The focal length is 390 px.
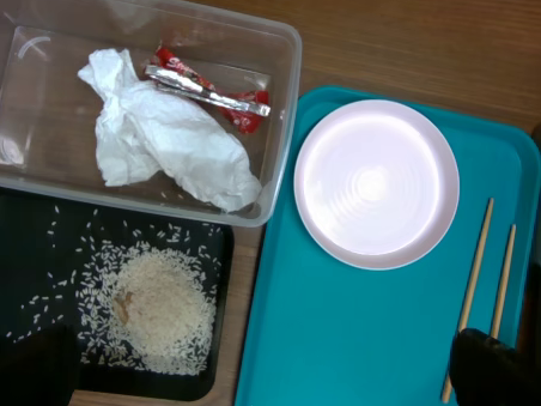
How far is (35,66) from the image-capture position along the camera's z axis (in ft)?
1.368

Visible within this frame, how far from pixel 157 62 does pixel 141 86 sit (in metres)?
0.034

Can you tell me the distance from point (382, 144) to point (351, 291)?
17.1 centimetres

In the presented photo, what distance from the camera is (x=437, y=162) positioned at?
0.444m

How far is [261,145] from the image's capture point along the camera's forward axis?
439 millimetres

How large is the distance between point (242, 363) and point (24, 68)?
1.296ft

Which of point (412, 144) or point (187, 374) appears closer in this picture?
point (187, 374)

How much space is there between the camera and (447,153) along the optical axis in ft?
1.436

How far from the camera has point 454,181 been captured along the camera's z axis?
1.442 feet

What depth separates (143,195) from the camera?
41.9 cm

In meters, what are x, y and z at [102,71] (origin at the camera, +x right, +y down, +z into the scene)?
(-0.173, -0.135, 0.397)

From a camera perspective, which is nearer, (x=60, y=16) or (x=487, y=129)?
(x=60, y=16)

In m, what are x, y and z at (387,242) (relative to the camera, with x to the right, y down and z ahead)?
(0.133, 0.045, 0.443)

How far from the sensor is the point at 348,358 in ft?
1.430

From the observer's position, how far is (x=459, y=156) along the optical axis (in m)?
0.459

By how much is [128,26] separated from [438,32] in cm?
35.5

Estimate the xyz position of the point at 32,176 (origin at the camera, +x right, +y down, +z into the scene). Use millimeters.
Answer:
(-253, -28, 410)

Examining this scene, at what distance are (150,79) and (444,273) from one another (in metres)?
0.400

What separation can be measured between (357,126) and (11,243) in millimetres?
395

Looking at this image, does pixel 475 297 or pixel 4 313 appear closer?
pixel 4 313

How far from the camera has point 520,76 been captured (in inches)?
18.72
